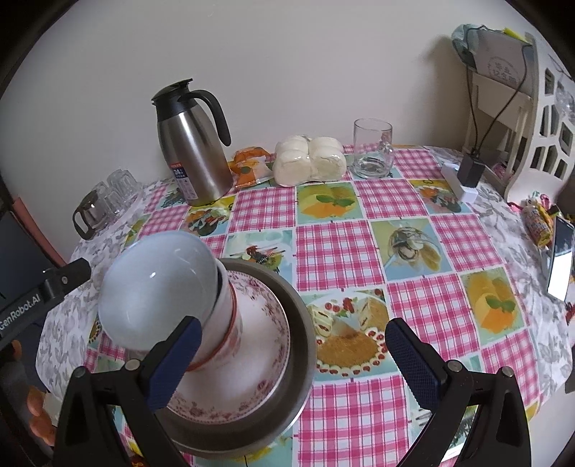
In the real scene, the spot at pixel 259,80 and the spot at pixel 330,168 are separated by 30.8 cm, point to point.
The spot at pixel 259,80 lies at roughly 42.4 cm from the camera.
The depth of the spot at pixel 330,168 is 41.0 cm.
The spot at pixel 357,400 lies at roughly 19.9 cm from the camera.
